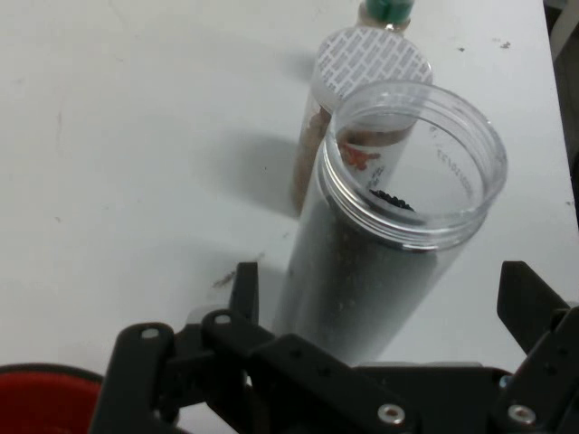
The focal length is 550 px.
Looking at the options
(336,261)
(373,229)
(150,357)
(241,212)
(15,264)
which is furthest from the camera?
(241,212)

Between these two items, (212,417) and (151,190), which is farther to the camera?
(151,190)

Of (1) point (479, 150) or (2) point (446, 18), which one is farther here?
(2) point (446, 18)

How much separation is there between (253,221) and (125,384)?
26.4 centimetres

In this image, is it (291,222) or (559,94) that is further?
(559,94)

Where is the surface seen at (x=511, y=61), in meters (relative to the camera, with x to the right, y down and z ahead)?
(0.200, -0.141, 0.498)

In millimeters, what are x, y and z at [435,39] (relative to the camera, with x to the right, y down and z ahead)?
(133, -162, 502)

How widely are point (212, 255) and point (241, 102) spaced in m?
0.138

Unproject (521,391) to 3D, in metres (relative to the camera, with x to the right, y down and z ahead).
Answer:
(0.043, 0.032, 0.102)

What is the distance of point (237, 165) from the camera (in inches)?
15.55

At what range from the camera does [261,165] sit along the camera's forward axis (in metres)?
0.398

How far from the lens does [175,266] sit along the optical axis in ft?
1.136

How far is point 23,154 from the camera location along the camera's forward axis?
0.379m

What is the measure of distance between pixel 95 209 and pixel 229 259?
0.095 meters

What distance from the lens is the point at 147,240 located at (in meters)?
0.353

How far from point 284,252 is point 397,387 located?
0.251 metres

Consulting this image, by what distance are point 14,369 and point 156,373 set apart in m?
0.162

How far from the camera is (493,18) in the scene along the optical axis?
53.1 cm

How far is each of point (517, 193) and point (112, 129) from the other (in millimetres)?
303

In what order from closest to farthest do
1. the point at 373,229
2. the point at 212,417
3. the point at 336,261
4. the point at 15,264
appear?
the point at 373,229, the point at 336,261, the point at 212,417, the point at 15,264

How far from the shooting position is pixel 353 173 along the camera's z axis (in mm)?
320

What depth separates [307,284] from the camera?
0.238 metres

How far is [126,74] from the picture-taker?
43.0 centimetres
